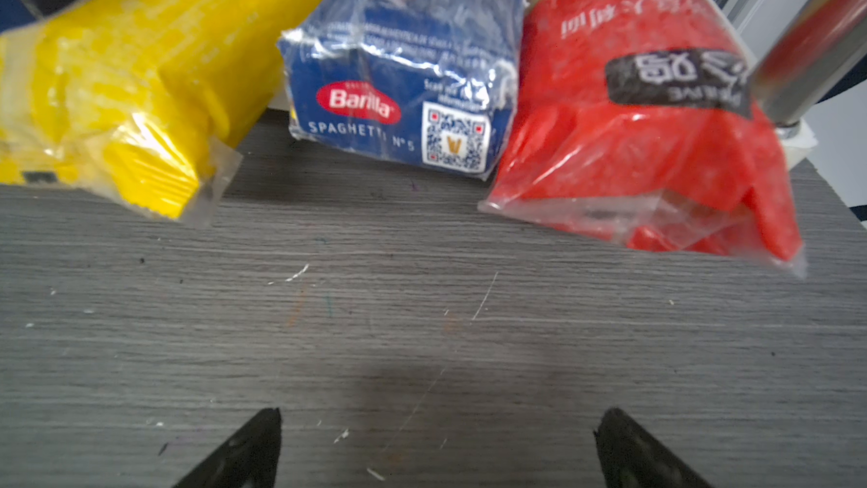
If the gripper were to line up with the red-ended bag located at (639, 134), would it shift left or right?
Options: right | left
right
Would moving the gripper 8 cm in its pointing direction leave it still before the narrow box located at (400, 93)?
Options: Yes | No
No
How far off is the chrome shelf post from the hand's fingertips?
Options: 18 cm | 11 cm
18 cm
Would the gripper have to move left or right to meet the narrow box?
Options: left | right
left
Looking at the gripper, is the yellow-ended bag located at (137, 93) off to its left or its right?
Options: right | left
left
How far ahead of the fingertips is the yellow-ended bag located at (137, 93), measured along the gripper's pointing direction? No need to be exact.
3 cm.
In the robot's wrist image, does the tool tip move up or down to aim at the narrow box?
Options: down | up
up
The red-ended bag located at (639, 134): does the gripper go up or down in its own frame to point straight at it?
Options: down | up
up
